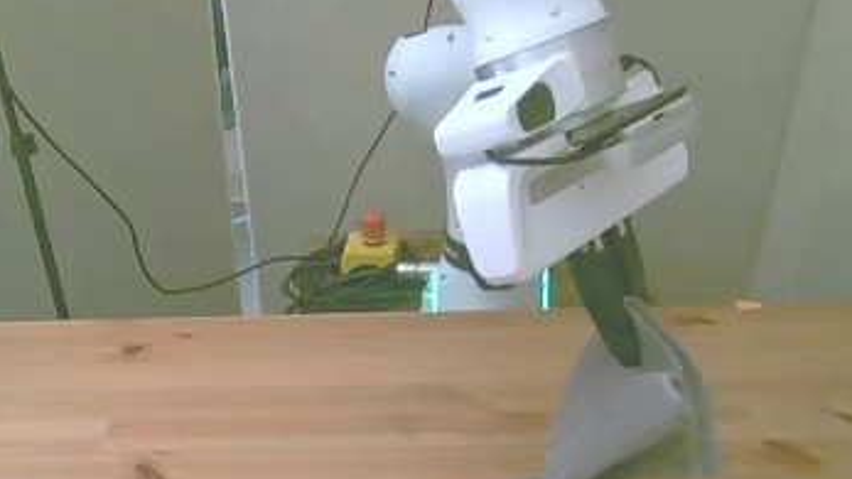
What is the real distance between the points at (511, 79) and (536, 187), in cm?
6.6
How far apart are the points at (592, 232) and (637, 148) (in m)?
0.07
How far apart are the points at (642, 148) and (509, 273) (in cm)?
14.9
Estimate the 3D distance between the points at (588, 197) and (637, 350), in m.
0.11
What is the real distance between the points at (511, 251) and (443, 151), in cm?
7.8
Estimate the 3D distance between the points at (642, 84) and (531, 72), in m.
0.11
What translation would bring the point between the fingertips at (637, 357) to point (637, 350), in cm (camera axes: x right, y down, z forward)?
-0.5, -0.4, -1.7
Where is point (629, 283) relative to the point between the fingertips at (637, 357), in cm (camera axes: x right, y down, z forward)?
-1.2, -4.9, -2.3
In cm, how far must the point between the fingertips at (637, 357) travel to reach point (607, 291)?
6.2
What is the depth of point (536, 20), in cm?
56.4
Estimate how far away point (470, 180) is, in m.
0.58
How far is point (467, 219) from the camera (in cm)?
58.6
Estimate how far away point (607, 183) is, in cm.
62.0
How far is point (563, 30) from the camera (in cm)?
56.4
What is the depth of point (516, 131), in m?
0.55
